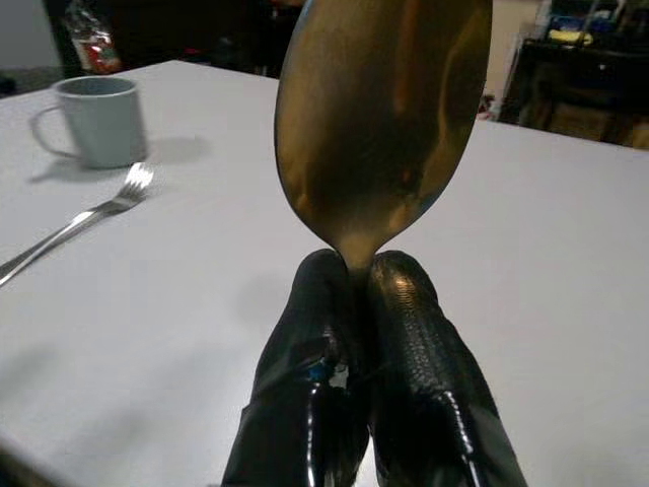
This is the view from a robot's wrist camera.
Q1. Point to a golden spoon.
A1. (380, 121)

